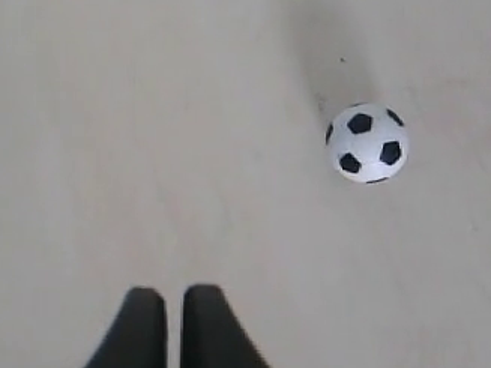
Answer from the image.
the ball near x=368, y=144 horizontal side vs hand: Right.
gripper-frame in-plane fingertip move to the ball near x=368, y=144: 83 millimetres right, 38 millimetres down.
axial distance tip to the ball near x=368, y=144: 188 millimetres.
